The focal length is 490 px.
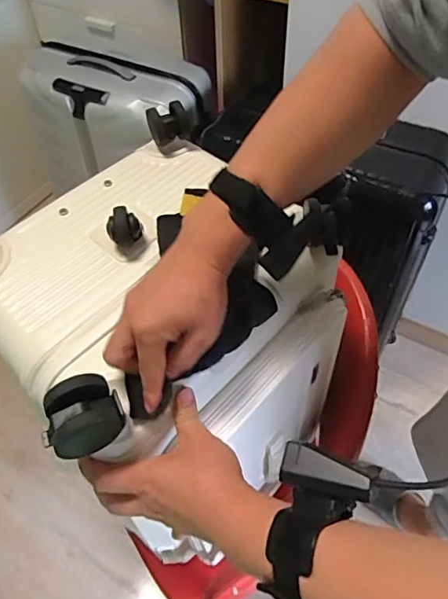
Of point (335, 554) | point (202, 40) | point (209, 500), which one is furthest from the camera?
point (202, 40)

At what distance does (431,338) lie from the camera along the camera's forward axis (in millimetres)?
1503

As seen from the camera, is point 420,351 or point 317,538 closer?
point 317,538

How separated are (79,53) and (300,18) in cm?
65.8

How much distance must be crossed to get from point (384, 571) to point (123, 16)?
150.2cm

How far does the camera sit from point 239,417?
1.766 ft

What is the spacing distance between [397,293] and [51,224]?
79.5cm

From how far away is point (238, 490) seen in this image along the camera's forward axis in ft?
1.345

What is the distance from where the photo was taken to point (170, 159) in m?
0.679

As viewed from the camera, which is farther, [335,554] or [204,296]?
[204,296]

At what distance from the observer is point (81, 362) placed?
51.6 centimetres

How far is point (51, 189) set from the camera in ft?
6.687

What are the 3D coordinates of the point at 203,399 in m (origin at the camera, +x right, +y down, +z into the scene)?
(-0.021, 0.101, 0.538)

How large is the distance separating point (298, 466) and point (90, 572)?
1.074 metres

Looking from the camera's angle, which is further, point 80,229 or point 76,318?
point 80,229

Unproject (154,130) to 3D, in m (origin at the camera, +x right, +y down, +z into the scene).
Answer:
(-0.098, -0.241, 0.675)

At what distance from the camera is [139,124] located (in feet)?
3.915

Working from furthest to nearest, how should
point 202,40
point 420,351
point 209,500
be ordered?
point 420,351
point 202,40
point 209,500

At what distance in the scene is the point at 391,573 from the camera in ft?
1.047

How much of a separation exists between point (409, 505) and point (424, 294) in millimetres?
538

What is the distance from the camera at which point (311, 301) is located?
0.600 m

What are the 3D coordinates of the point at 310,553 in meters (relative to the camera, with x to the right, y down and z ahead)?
(0.058, 0.166, 0.360)

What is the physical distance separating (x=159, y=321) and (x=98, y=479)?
155 millimetres
